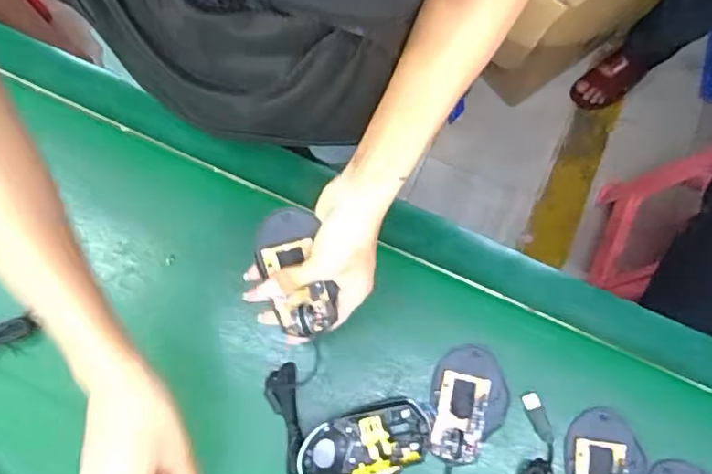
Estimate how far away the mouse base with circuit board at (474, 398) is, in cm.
53.9
